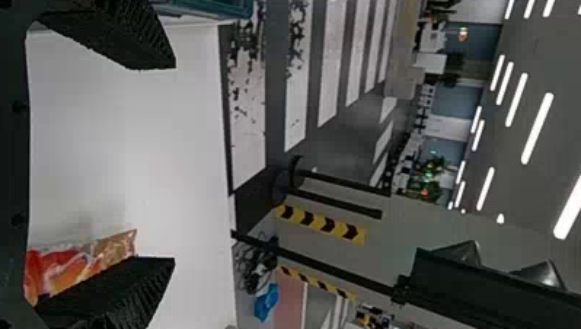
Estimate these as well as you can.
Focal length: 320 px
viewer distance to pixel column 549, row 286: 141 cm
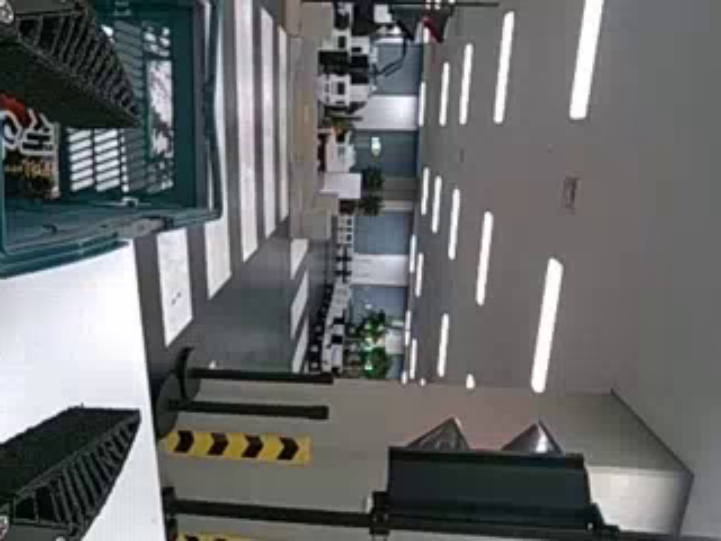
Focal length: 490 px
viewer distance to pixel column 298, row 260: 774 cm
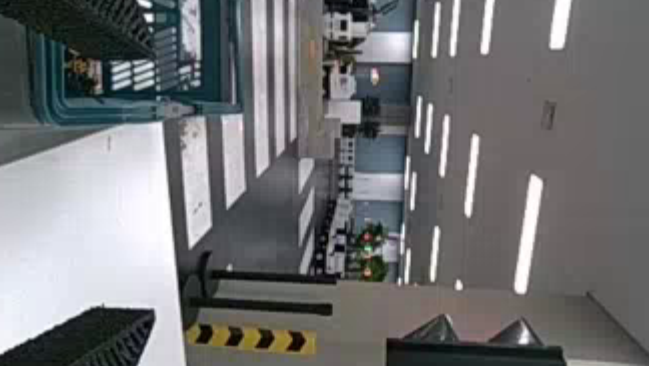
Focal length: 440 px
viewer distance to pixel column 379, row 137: 1108 cm
